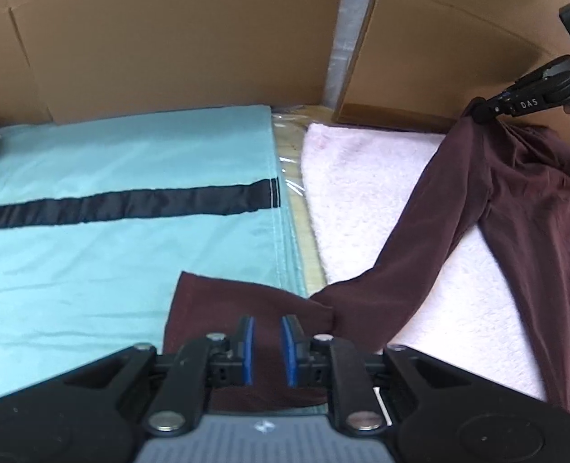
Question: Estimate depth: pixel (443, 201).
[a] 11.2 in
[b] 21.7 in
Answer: a

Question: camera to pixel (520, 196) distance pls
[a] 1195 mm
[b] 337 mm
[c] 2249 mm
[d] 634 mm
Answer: b

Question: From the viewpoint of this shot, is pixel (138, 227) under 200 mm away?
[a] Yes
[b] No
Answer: b

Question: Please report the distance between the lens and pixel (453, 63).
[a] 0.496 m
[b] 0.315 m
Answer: b

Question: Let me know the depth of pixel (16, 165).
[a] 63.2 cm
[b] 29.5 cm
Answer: b

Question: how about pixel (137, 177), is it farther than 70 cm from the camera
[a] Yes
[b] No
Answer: b

